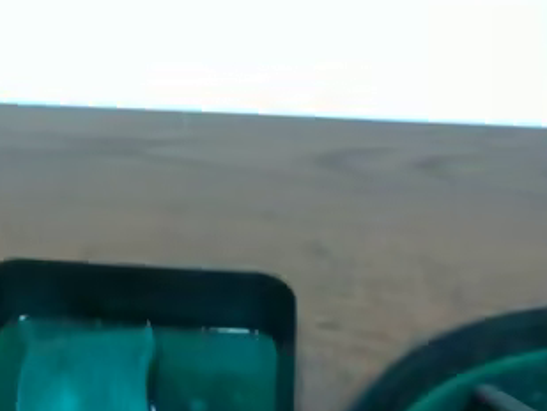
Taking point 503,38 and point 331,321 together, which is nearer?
point 331,321

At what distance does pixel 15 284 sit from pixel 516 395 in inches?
11.29

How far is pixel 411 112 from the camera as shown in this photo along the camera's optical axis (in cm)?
60.8

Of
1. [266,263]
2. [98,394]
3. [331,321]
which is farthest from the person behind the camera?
[266,263]

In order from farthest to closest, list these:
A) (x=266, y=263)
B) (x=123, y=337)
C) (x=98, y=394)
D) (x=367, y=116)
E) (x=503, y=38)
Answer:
(x=367, y=116), (x=503, y=38), (x=266, y=263), (x=123, y=337), (x=98, y=394)

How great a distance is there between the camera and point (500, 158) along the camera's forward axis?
54.4 centimetres

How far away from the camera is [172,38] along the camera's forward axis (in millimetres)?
594

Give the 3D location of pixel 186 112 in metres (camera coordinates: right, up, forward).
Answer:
(-0.098, 0.104, 0.637)

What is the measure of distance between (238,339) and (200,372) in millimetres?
32

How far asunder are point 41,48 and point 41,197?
0.226m

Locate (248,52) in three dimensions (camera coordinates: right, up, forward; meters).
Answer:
(-0.027, 0.157, 0.594)

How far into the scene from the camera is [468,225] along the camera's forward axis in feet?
1.484

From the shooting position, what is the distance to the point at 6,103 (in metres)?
0.659

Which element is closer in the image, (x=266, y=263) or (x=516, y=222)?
(x=266, y=263)

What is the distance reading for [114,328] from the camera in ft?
1.124

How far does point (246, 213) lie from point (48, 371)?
0.727 ft

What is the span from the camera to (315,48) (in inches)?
22.97

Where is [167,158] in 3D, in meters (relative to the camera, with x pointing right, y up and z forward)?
(-0.102, 0.045, 0.540)

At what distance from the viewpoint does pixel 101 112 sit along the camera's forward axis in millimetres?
638

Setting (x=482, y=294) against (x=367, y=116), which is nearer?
(x=482, y=294)

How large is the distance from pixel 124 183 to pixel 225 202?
0.097m

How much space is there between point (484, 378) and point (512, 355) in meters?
0.025

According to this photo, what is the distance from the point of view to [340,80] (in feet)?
1.962
